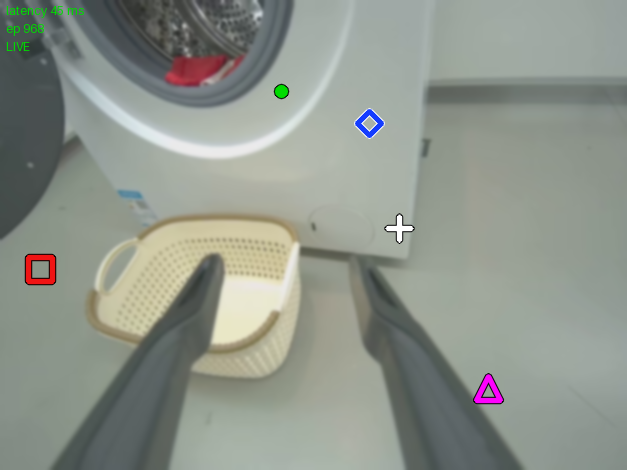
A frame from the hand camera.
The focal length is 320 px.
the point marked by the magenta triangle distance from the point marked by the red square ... 86.2 centimetres
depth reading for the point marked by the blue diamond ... 37.2 centimetres
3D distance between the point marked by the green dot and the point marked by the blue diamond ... 11.1 centimetres
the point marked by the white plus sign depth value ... 47.6 centimetres
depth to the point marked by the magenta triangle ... 40.1 centimetres
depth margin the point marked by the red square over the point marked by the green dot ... 27.1 centimetres
